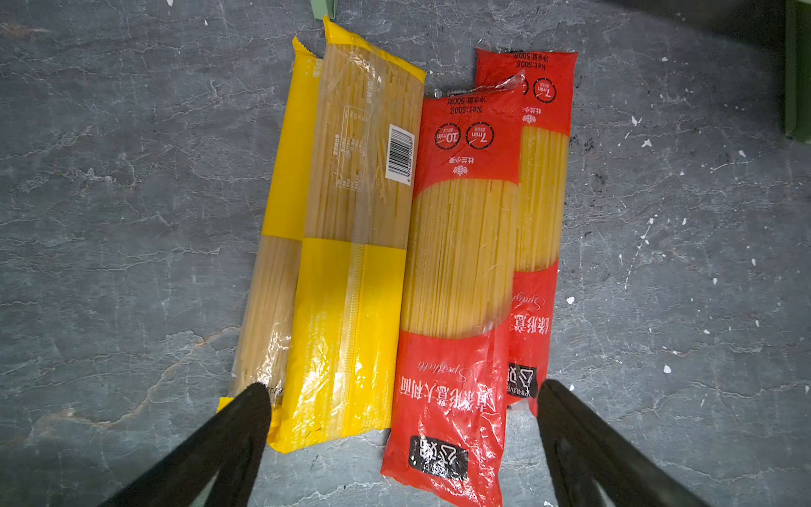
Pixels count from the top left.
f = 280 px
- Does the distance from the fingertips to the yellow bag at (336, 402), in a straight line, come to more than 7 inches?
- no
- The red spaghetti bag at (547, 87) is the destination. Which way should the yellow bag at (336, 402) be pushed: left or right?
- right
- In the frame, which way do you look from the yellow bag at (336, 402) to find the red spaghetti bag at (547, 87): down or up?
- up
